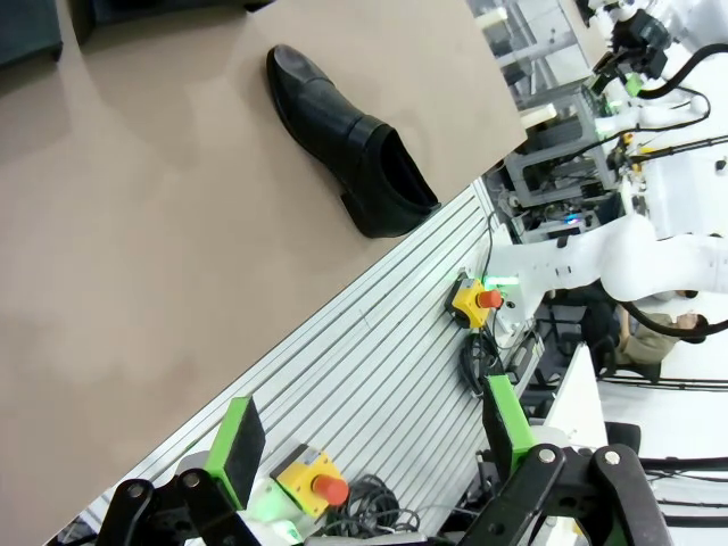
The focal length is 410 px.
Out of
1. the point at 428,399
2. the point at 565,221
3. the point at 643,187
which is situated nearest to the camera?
the point at 428,399

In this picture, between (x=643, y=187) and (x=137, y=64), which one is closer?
(x=137, y=64)

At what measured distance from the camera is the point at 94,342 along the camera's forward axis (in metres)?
0.30

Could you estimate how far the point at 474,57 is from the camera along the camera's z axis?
0.80 metres

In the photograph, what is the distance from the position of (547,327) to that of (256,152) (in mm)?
2661

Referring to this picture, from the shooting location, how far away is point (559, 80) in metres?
3.11

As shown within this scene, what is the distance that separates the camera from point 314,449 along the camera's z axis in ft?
1.83

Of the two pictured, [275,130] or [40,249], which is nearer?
[40,249]

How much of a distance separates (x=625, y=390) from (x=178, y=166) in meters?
3.12

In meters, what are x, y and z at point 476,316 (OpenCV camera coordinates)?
(0.225, 0.076, 0.821)

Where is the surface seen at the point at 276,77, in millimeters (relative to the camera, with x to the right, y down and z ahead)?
(-102, -230, 427)

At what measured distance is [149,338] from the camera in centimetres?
33.4

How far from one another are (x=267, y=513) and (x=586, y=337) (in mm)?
2555

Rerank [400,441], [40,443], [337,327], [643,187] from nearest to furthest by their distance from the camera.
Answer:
[40,443] < [337,327] < [400,441] < [643,187]

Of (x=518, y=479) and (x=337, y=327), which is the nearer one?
(x=518, y=479)

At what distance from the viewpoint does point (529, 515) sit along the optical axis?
74 millimetres

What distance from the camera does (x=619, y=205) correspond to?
2.33 metres

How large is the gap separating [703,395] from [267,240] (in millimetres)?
3029

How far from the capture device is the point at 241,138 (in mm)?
416

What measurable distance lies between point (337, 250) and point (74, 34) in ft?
1.28

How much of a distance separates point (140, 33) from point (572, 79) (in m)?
3.66

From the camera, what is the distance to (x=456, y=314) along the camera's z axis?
0.85m

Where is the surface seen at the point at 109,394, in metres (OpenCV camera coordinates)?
(-0.222, 0.099, 0.301)
